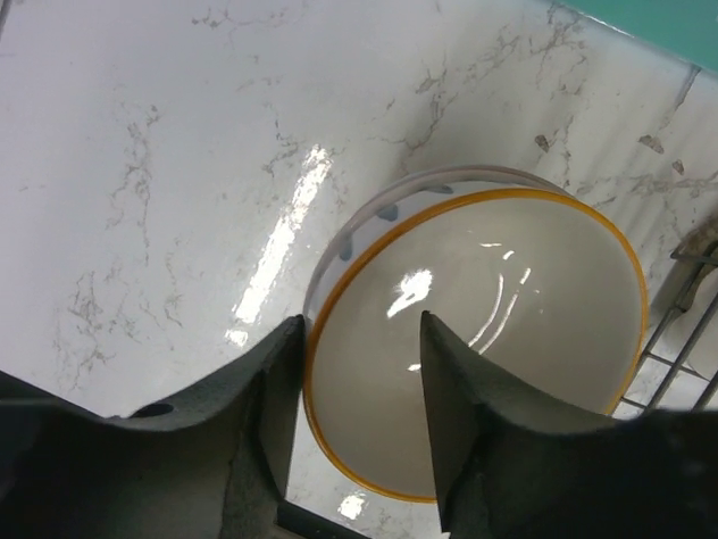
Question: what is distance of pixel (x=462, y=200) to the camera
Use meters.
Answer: That's 0.126 m.

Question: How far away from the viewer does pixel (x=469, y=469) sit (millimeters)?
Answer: Around 88 mm.

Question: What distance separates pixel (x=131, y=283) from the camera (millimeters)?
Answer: About 272 mm.

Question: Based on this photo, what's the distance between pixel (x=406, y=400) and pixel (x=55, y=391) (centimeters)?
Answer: Just about 24.8 cm.

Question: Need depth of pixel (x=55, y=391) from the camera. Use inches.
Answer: 11.4 in, roughly.

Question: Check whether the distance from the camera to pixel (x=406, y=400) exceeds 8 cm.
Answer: yes

